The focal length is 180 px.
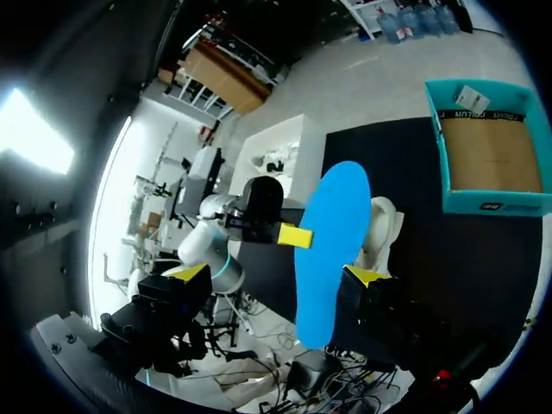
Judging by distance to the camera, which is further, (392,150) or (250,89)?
(250,89)

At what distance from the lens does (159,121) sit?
3.638 metres

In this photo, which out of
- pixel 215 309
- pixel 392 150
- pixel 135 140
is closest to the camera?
pixel 392 150

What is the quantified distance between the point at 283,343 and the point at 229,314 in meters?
0.805

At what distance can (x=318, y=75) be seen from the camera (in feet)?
7.006

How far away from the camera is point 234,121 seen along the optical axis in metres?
3.908

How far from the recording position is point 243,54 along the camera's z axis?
244.7 centimetres

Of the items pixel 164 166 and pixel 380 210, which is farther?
pixel 164 166

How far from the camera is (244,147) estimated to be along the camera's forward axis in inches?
32.79

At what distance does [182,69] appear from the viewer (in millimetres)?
2759

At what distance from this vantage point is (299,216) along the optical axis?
0.653 m

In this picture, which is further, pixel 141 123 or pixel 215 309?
pixel 141 123

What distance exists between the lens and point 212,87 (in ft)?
9.592

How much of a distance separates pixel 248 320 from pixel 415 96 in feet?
9.210

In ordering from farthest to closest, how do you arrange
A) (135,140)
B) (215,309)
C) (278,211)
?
(135,140) > (215,309) > (278,211)

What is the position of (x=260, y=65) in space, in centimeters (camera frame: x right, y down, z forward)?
(-30.7, -257.3, 268.7)

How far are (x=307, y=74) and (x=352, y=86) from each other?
1079 millimetres

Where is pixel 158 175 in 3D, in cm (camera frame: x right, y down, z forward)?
(-274.3, -64.0, 354.1)

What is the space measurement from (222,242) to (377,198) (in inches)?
14.18

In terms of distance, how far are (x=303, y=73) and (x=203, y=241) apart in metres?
3.090

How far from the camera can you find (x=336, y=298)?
7.13 inches

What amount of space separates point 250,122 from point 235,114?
3.996 feet

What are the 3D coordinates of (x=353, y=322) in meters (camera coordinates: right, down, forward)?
(0.208, 0.327, 0.393)
